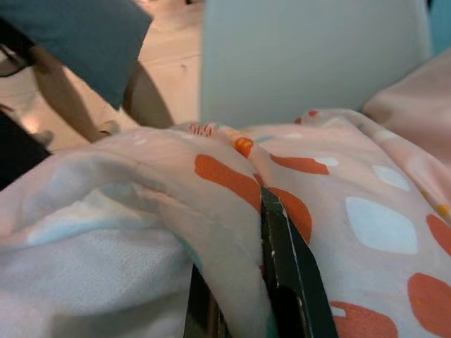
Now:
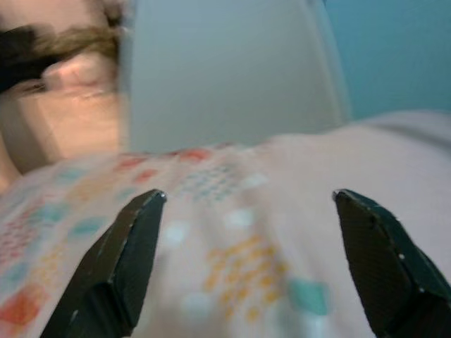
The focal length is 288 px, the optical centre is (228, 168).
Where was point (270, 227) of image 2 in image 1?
hidden
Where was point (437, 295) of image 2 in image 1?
on the gripper
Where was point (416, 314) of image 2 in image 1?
on the gripper
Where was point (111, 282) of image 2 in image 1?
on the gripper
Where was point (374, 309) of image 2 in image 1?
on the gripper
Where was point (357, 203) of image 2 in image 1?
on the gripper
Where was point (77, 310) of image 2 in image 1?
on the gripper
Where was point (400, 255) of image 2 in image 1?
on the gripper
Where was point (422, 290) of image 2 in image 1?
on the gripper
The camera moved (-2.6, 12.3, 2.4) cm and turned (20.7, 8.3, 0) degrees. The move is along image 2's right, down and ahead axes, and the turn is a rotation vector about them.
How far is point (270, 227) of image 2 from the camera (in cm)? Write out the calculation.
Same point in image 1: hidden, so can't triangulate
Estimated depth ≈ 20.3 cm
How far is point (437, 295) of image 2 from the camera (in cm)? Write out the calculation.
Same point in image 1: it moves with the camera, so can't triangulate
Estimated depth ≈ 6.5 cm
